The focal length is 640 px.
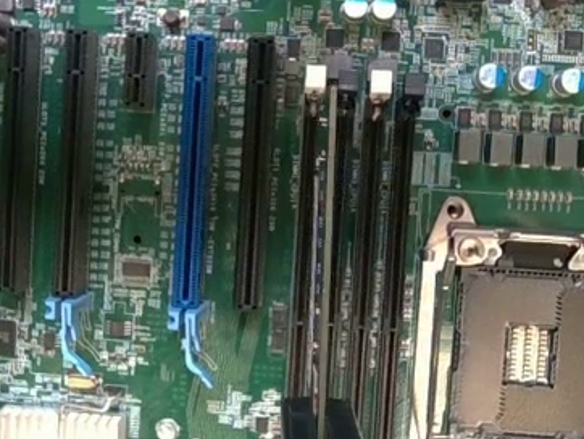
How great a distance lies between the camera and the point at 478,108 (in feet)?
0.70

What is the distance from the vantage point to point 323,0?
0.21 meters

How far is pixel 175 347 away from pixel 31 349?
0.05m

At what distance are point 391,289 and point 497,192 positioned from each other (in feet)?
0.16

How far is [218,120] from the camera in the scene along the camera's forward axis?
8.46 inches

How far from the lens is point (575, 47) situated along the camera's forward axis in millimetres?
212

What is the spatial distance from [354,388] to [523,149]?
0.320 ft

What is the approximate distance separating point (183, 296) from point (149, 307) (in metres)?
0.02

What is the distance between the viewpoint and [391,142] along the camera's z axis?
21.4cm

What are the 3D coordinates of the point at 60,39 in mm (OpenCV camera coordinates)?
(-80, -62, 213)

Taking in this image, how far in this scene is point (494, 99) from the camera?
0.21 m

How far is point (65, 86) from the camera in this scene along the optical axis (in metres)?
0.20

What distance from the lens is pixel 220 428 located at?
0.736ft

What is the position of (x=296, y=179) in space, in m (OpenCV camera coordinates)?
(0.001, -0.014, 0.216)

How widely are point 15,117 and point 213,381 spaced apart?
0.361 feet

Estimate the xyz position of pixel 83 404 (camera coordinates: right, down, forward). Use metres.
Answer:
(-0.073, 0.065, 0.224)

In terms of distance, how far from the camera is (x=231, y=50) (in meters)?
0.21

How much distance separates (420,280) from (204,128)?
8.9 centimetres
